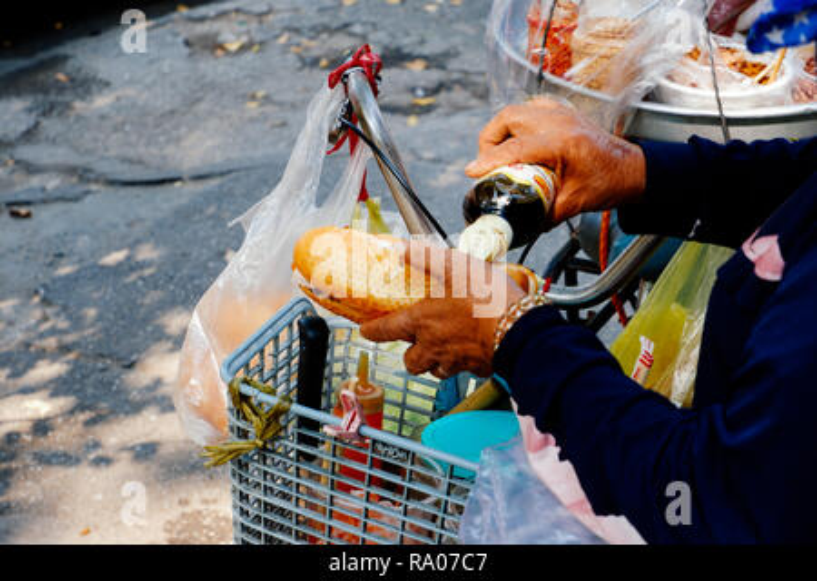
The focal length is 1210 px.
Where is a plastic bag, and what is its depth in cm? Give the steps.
Position in the image: (260, 267)
Opposite edges: (184, 427), (344, 93)
Size in pixels = √((344 - 184)² + (427 - 93)²) = 370 px
Physical size ≈ 37.2 cm
Distance from the camera = focal length · physical size / size in pixels = 1210 · 37.2 / 370 = 121.7 cm
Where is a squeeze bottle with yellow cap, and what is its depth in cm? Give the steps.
Position in the image: (371, 416)
Opposite edges: (349, 491), (365, 353)
Size in pixels = √((365 - 349)² + (491 - 353)²) = 139 px
Physical size ≈ 13.3 cm
Distance from the camera = focal length · physical size / size in pixels = 1210 · 13.3 / 139 = 115.8 cm
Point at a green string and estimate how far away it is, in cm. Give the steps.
Position in the image: (251, 416)
Opposite edges: (213, 467), (273, 389)
Size in pixels = √((273 - 213)² + (467 - 389)²) = 98 px
Physical size ≈ 8.6 cm
Distance from the camera = focal length · physical size / size in pixels = 1210 · 8.6 / 98 = 106.2 cm
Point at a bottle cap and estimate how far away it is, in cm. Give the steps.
Position in the image: (487, 238)
Opposite edges: (458, 247), (511, 229)
Size in pixels = √((511 - 458)² + (247 - 229)²) = 56 px
Physical size ≈ 4.8 cm
Distance from the camera = focal length · physical size / size in pixels = 1210 · 4.8 / 56 = 103.7 cm
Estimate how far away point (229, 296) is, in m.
1.22
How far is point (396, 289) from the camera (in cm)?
104.7
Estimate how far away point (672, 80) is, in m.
1.29
